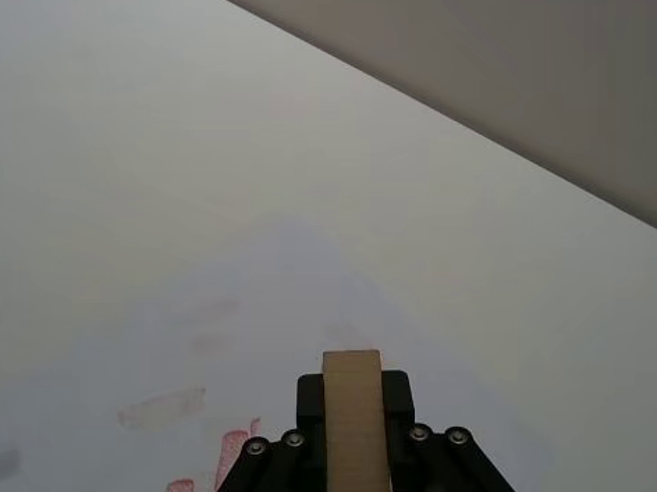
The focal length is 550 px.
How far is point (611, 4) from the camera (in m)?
0.31
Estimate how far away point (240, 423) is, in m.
0.27
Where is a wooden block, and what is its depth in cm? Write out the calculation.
Location: (354, 373)
Opposite edges: (325, 427), (382, 424)
Size in the image = √((382 - 325)² + (427 - 424)²) = 57 px
Real size ≈ 1.6 cm
Depth = focal length · real size / size in the image = 550 · 1.6 / 57 = 15.4 cm
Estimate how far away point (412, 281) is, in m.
0.33
